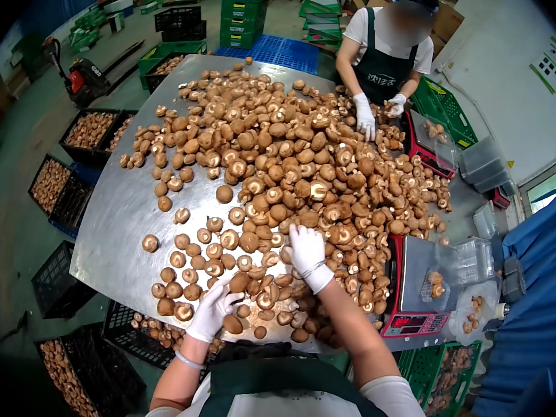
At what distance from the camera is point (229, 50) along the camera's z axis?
191.0 cm

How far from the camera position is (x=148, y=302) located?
45.9cm

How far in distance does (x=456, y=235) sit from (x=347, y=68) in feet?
2.81

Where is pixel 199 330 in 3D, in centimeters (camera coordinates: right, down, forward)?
(-16.3, 25.1, 37.0)

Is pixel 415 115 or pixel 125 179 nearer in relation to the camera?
pixel 125 179

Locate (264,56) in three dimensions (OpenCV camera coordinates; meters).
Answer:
(-0.156, -1.716, 1.974)

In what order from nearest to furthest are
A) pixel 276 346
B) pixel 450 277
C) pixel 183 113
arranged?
pixel 276 346
pixel 450 277
pixel 183 113

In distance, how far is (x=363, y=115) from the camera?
0.73m

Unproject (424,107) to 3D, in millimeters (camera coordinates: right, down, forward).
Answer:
(1068, -747, 1170)

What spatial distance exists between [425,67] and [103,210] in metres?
1.43

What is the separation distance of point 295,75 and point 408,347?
3.988ft

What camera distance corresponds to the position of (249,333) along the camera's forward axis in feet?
1.56

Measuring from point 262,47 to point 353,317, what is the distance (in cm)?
274.7

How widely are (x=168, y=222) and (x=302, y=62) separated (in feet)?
7.87

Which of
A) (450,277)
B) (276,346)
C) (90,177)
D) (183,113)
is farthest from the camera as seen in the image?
(90,177)

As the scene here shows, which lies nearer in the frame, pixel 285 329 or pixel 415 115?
pixel 285 329

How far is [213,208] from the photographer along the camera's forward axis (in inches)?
23.11

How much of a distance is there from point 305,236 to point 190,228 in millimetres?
312

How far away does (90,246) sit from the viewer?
464 millimetres

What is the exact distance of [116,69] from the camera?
5.315 ft

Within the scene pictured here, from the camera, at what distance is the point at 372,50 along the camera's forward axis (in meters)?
0.65

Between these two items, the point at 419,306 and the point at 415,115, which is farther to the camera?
the point at 415,115

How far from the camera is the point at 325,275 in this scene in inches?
16.96
